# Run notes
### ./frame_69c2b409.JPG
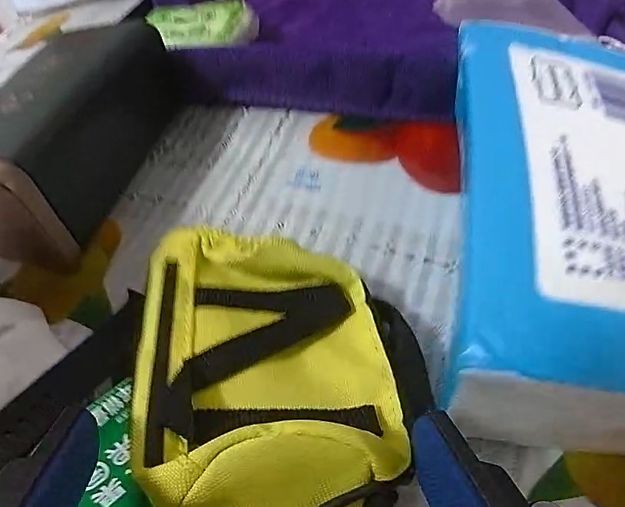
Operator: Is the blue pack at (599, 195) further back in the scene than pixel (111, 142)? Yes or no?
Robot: no
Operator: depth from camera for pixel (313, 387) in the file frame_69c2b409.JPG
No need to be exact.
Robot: around 13 centimeters
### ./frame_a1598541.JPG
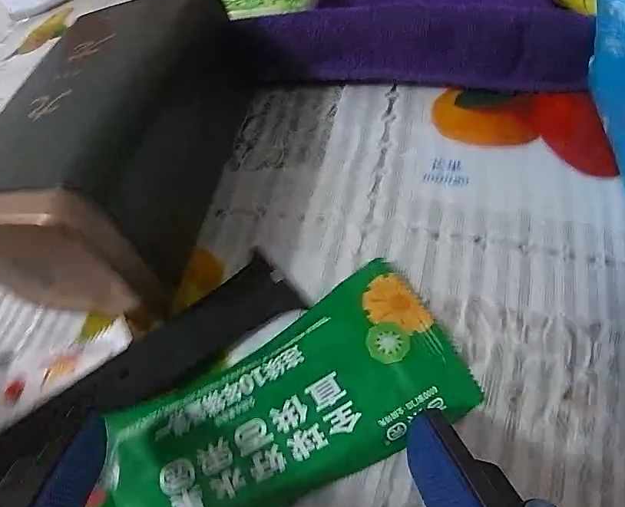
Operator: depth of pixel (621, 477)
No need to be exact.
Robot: around 10 centimeters
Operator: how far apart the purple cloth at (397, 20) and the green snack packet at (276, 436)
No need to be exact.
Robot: around 16 centimeters
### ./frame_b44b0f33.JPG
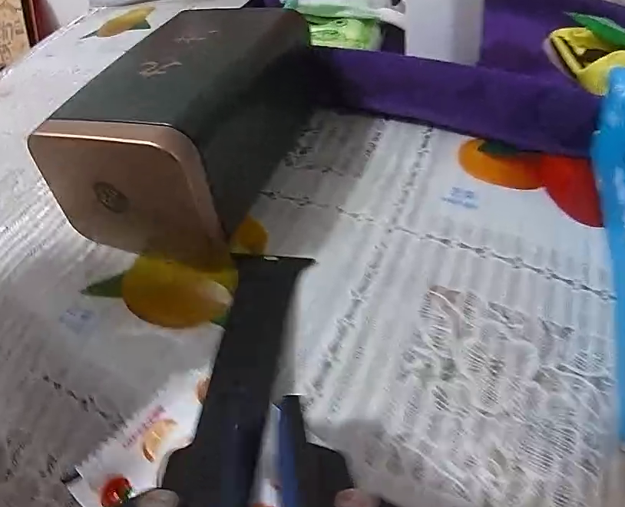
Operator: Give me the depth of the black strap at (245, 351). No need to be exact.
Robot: around 16 centimeters
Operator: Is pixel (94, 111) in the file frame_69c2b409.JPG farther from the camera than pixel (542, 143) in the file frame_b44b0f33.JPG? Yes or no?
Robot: no
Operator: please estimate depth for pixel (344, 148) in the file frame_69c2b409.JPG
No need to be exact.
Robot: around 22 centimeters
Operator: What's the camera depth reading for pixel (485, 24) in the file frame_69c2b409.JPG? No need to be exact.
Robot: around 18 centimeters
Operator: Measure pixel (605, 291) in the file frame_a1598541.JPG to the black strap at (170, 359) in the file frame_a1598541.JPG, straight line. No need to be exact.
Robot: around 14 centimeters
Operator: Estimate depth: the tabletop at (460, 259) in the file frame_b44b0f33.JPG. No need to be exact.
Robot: around 18 centimeters
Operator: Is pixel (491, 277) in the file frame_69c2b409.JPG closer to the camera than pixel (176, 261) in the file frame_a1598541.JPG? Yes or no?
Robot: yes
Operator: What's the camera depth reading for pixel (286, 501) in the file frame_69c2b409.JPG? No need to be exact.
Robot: around 10 centimeters
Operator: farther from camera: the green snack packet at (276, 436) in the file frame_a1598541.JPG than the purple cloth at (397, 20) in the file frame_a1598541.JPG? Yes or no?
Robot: no
